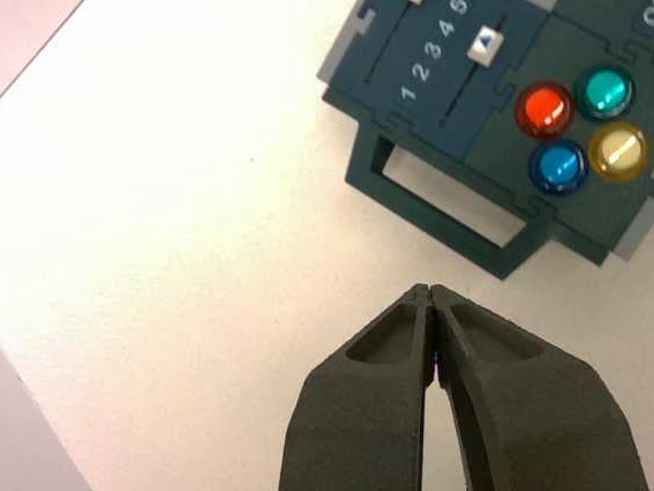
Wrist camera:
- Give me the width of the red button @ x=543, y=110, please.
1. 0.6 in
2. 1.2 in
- 2
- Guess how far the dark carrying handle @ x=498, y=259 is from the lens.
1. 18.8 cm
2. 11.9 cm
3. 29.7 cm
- 3
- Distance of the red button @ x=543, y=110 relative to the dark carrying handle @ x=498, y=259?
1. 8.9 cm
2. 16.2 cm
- 1
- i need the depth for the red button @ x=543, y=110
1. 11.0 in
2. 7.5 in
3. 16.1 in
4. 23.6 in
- 1
